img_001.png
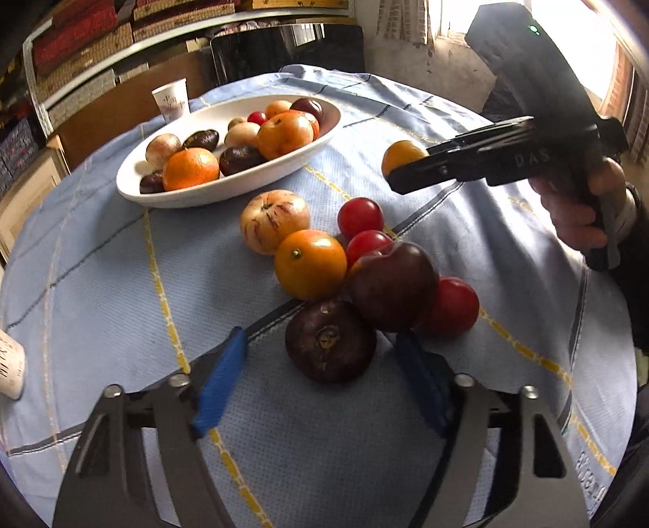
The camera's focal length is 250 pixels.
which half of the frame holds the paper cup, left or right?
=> left
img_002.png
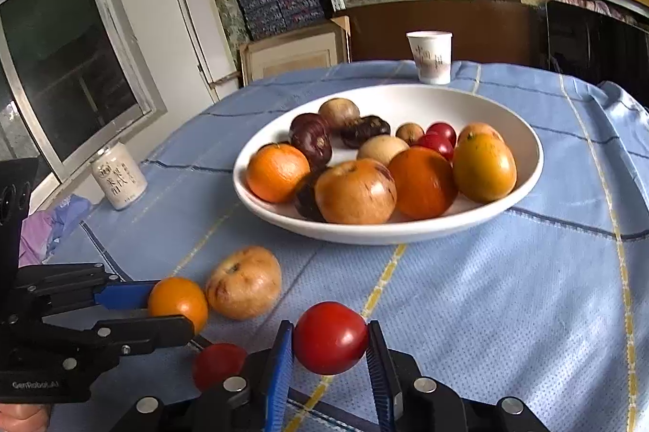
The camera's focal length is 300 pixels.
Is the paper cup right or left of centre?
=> right
